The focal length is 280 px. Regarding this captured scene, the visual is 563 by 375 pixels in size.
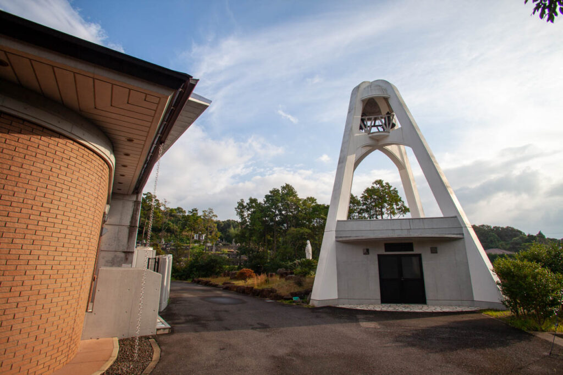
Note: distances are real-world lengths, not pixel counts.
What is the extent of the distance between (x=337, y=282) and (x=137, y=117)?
36.2 ft

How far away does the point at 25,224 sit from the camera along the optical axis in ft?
12.5

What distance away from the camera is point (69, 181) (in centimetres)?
452

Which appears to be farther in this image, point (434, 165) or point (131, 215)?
point (434, 165)

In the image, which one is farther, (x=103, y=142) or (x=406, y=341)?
(x=406, y=341)

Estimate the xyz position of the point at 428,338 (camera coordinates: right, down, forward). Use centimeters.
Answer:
(363, 374, 682)

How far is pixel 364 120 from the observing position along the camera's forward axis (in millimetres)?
19984

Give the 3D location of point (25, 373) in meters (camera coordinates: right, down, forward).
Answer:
(-3.46, 2.51, 3.72)

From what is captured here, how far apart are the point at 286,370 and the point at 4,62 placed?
19.9 ft

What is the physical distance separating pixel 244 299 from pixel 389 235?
7989mm

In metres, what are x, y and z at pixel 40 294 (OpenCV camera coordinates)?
(-3.44, 1.54, 3.95)

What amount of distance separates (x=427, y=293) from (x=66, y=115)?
13.8 meters

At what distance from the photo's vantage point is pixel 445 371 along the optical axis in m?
4.85

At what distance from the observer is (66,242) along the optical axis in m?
4.42

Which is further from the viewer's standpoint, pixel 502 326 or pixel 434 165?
pixel 434 165

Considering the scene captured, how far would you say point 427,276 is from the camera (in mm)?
12250

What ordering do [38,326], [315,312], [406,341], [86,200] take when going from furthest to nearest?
[315,312]
[406,341]
[86,200]
[38,326]

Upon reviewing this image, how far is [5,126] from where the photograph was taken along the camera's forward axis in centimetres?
374

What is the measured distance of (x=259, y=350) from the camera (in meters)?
6.00

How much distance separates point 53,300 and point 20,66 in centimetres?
329

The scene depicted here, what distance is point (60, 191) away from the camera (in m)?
4.32

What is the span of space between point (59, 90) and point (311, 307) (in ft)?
36.4

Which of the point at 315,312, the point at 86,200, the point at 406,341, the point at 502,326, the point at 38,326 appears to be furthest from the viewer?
the point at 315,312
